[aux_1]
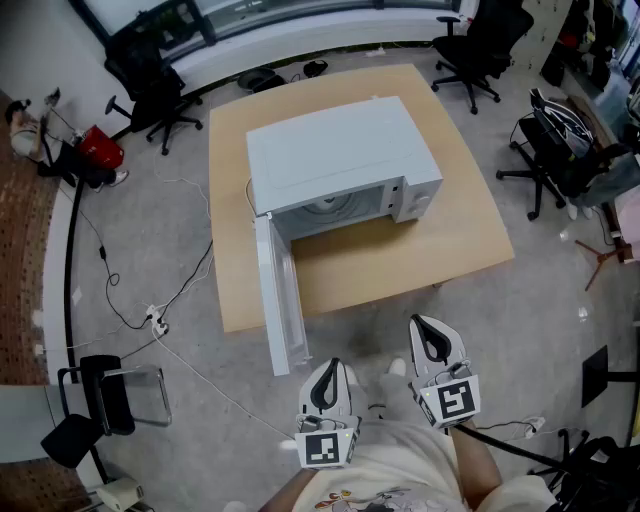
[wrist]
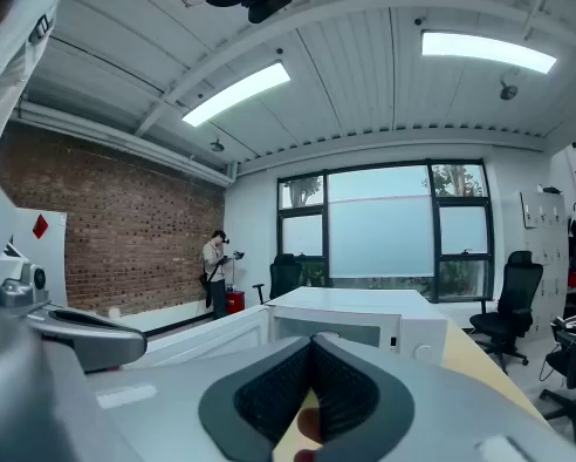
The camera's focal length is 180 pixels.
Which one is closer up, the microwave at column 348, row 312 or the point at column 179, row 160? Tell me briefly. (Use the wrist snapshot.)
The microwave at column 348, row 312.
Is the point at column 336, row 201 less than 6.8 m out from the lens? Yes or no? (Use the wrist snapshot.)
yes
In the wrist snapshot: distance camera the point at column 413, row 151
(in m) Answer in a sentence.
The depth is 2.09 m.
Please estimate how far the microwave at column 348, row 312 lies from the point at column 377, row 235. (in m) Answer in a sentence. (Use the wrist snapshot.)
That's roughly 2.35 m.
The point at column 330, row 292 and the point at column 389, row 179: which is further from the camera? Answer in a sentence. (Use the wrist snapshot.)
The farther one is the point at column 389, row 179.
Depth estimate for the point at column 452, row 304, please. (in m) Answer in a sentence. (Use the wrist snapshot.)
Its depth is about 1.66 m.
